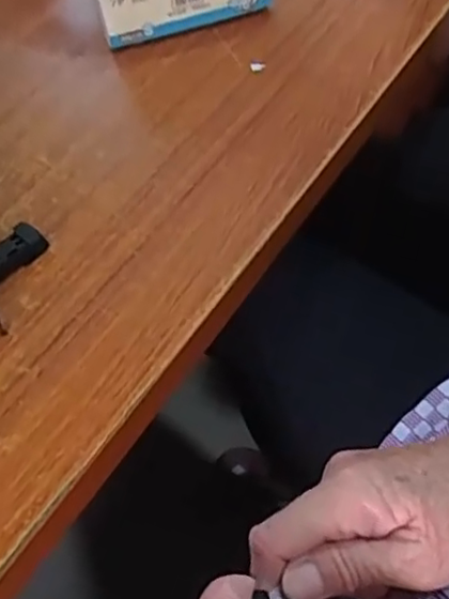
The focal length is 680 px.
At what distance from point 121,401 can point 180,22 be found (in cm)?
30.8

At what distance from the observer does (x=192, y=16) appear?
0.52 meters

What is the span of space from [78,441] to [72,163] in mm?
202

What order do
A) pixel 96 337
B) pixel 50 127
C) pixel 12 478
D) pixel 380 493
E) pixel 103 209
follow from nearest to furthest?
pixel 380 493, pixel 12 478, pixel 96 337, pixel 103 209, pixel 50 127

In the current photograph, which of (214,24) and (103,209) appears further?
(214,24)

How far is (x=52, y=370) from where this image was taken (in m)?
0.38

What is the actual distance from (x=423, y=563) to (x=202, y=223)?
24.2 cm

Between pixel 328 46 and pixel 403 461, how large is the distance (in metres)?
0.36

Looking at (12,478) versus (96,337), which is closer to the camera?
(12,478)

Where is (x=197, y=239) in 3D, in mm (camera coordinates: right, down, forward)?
(-17, -38, 420)

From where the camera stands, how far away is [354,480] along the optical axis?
0.28 metres

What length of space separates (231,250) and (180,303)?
0.05 meters

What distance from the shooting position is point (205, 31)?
52.5 centimetres

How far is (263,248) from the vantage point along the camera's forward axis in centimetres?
41.3

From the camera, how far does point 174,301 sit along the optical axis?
39.7cm

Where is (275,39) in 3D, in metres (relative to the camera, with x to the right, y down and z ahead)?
(0.040, -0.204, 0.523)

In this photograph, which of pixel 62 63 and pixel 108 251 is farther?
pixel 62 63

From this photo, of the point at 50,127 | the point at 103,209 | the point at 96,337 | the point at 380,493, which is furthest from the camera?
the point at 50,127

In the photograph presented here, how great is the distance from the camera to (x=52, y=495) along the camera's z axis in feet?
1.12

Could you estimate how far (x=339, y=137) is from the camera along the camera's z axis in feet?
1.49

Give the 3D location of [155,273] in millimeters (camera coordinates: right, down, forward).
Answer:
(-41, -16, 409)

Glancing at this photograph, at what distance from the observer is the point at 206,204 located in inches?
17.19

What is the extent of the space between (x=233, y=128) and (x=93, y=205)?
0.369 ft
